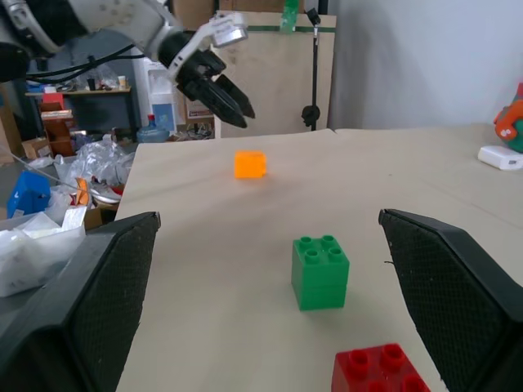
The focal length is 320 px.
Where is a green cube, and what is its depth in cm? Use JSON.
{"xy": [320, 263], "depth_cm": 21.3}
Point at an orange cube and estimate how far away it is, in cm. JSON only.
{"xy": [249, 162], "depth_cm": 44.0}
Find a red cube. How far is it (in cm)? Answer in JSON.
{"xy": [377, 369], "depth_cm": 14.0}
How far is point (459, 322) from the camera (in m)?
0.066
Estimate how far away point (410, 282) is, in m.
0.085
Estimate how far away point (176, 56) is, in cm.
36.7
